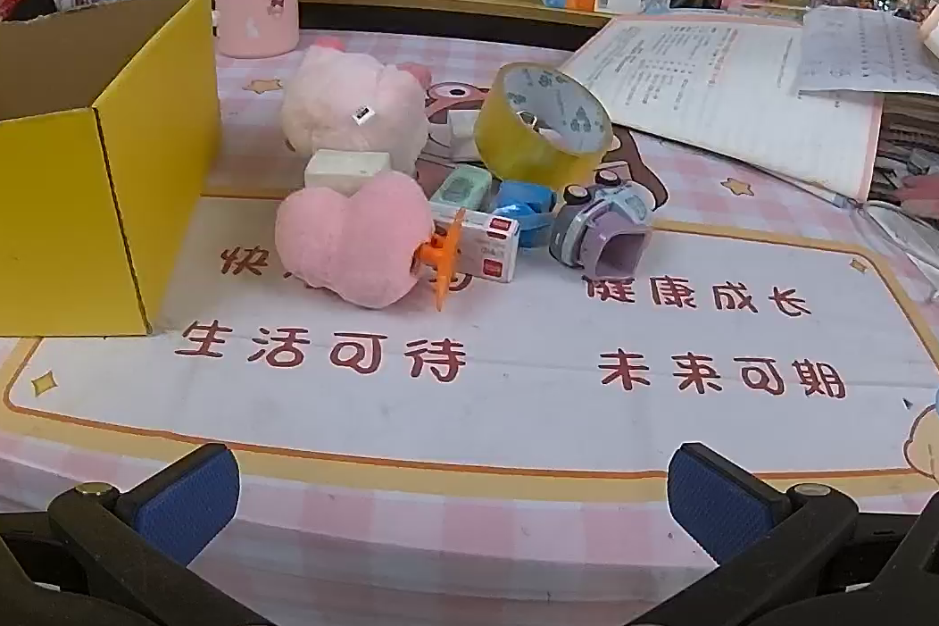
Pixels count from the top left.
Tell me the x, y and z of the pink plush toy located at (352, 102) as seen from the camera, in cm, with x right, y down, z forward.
[-5.2, -9.8, 33.4]

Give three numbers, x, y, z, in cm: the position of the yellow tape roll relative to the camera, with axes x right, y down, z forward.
[5.7, -9.7, 39.3]

